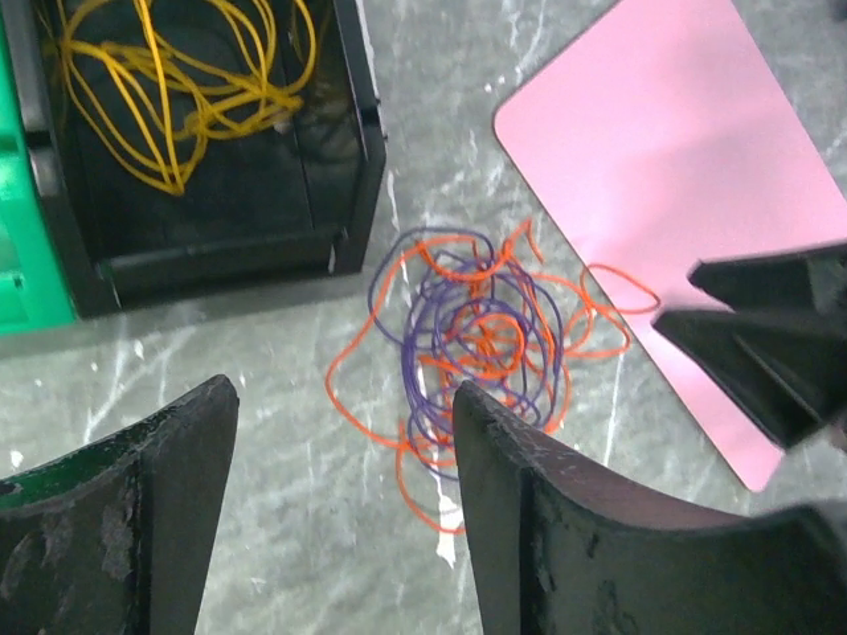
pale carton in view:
NO
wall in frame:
NO
